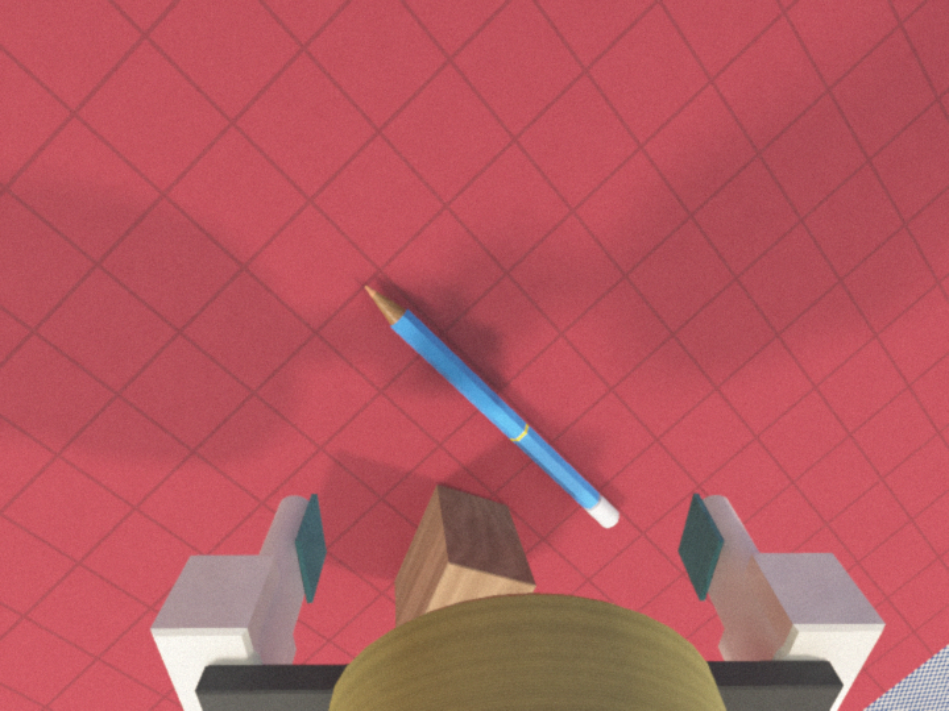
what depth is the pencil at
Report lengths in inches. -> 8.1 inches
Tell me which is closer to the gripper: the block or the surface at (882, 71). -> the block
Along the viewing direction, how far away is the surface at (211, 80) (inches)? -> 6.7 inches
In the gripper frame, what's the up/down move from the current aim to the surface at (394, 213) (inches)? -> up by 2.8 inches
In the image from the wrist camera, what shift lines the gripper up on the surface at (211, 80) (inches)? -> left by 3.5 inches, up by 4.4 inches
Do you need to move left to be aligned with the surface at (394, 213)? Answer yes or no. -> yes
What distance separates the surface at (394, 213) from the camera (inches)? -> 7.4 inches
